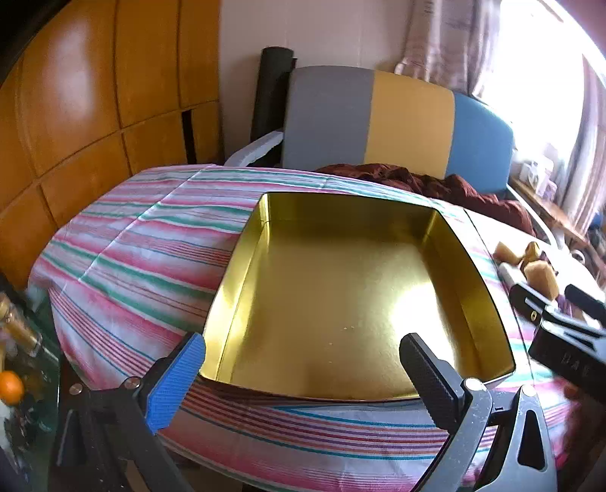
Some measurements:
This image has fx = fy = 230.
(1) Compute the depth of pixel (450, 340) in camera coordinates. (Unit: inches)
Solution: 8.5 inches.
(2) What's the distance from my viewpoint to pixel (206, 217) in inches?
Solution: 15.1 inches.
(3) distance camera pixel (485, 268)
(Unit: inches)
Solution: 12.1 inches.
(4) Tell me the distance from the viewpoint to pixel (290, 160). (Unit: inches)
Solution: 40.3 inches.
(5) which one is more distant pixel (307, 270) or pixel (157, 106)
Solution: Pixel (157, 106).
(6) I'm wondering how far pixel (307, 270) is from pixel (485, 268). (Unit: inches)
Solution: 12.2 inches.
